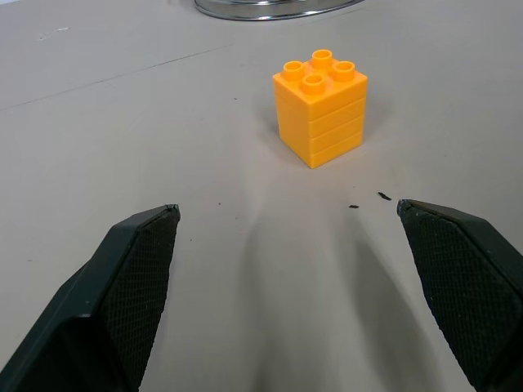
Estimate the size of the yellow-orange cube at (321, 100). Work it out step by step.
Physical size ≈ 5.2 cm
Endpoints: (317, 51), (328, 161)
Size in the image = √((328 − 317)² + (161 − 51)²) = 111 px
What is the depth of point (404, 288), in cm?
11.2
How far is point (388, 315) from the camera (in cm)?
10.7
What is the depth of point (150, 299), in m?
0.07
